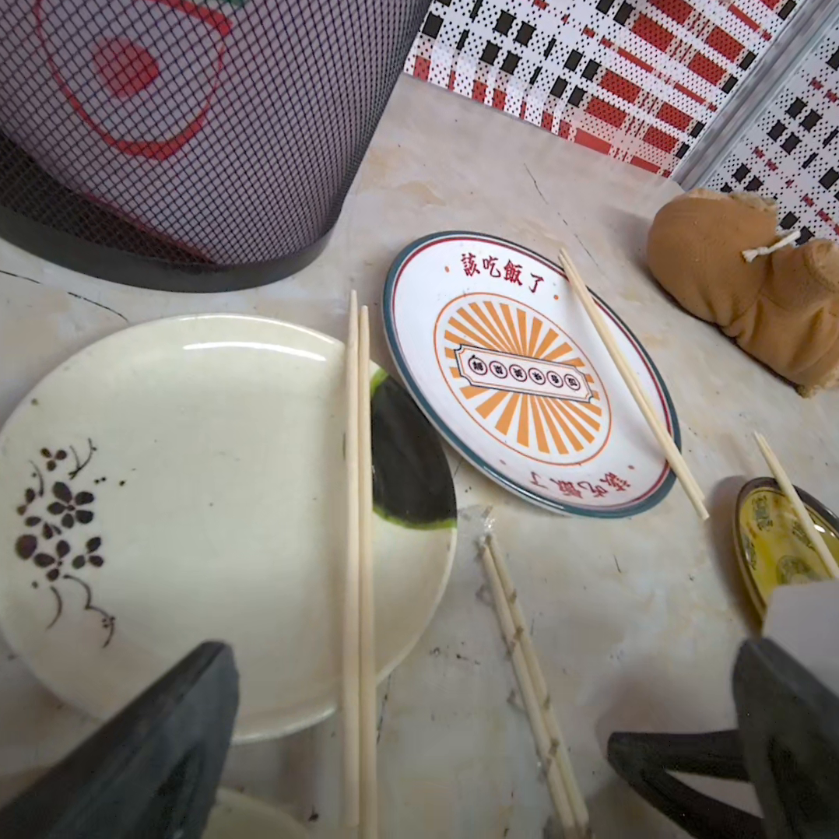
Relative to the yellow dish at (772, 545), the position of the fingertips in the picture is lower.
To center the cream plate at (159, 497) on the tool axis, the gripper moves 11.1 cm to the left and 3.0 cm down.
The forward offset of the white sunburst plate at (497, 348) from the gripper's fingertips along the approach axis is 23.4 cm.
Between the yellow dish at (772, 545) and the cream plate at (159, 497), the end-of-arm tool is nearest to the cream plate.
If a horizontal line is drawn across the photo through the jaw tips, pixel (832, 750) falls below it.
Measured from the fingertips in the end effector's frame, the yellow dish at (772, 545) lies 18.7 cm to the right, 15.9 cm down and 19.2 cm forward.
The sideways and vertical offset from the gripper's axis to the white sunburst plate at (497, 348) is 1.0 cm to the right and 4.7 cm down.
